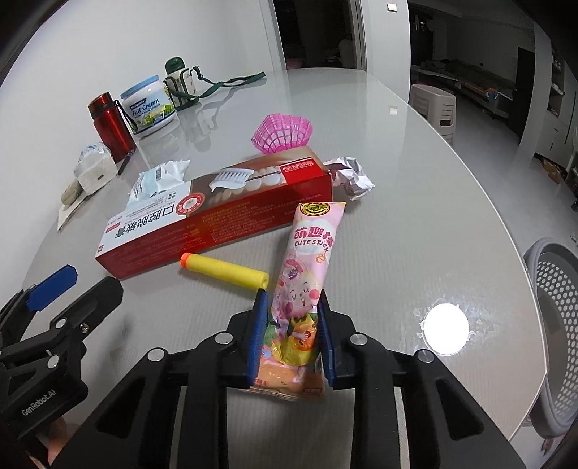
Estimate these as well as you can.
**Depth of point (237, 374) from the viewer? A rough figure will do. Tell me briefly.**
About 6 centimeters.

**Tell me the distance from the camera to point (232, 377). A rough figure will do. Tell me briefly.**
Approximately 6 centimeters.

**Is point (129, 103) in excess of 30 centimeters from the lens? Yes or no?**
yes

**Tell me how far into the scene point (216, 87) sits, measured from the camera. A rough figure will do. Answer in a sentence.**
That's 57 centimeters.

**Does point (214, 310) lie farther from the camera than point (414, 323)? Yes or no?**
yes

